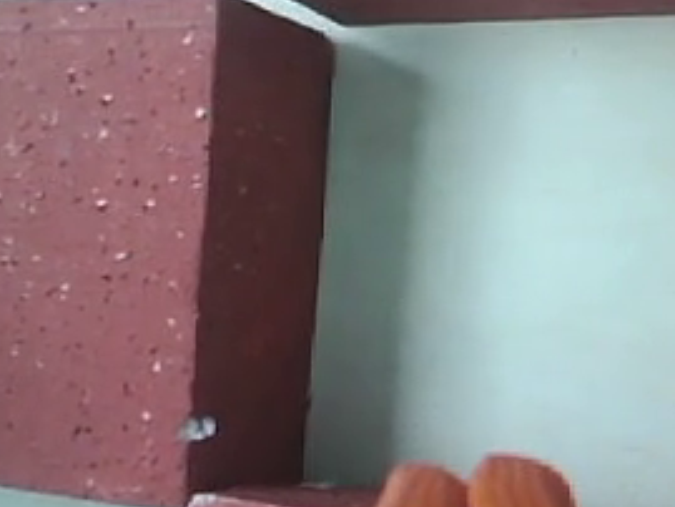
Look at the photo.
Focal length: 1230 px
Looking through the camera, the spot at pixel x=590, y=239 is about 28.6 centimeters away.
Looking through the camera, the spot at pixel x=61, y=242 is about 31.0 centimeters away.
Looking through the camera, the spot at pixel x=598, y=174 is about 28.6 centimeters away.
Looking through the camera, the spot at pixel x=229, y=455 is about 29.1 centimeters away.
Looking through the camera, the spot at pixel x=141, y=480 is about 29.0 centimeters away.
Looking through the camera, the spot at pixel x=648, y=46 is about 28.2 centimeters away.
